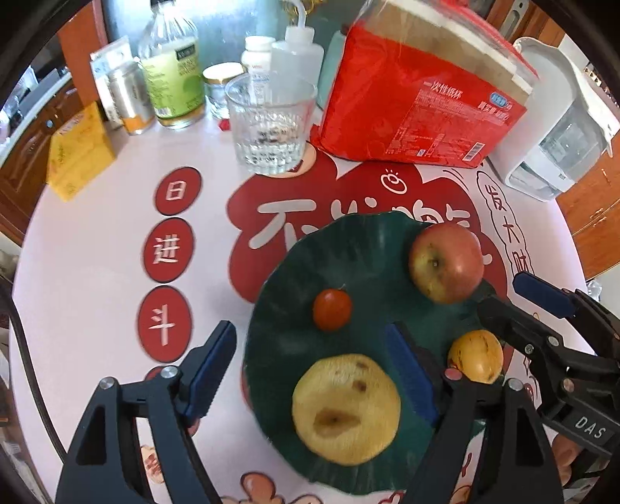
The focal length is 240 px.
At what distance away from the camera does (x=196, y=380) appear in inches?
2.77

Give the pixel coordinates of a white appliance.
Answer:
[558, 136]

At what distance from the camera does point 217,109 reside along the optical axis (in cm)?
24.6

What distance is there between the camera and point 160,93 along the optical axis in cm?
18.5

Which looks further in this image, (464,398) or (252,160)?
(252,160)

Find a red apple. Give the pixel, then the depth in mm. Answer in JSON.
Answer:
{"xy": [446, 264], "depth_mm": 154}

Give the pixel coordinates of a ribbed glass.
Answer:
(269,124)

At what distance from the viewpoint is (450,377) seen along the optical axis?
0.069 m

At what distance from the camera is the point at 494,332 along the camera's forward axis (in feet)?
0.308

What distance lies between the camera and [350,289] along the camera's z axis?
0.612ft

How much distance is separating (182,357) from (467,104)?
14.12 inches

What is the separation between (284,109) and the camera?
0.165 meters

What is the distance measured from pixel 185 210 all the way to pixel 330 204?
14.2 centimetres

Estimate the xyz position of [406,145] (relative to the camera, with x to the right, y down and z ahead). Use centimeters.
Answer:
(11.0, -13.2, 23.0)

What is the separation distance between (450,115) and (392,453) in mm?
325

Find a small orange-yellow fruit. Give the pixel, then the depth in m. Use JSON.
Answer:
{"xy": [475, 361], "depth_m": 0.138}

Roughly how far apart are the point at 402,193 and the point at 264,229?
15.9 centimetres

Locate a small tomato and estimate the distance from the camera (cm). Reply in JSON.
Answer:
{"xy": [331, 310], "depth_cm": 16.1}

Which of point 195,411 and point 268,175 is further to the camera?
point 268,175

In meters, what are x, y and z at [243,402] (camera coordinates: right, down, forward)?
(-0.049, 0.105, 0.152)

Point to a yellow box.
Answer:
(77,155)

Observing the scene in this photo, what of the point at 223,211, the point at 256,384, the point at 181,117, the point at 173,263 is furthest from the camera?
the point at 181,117

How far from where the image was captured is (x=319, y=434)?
109mm
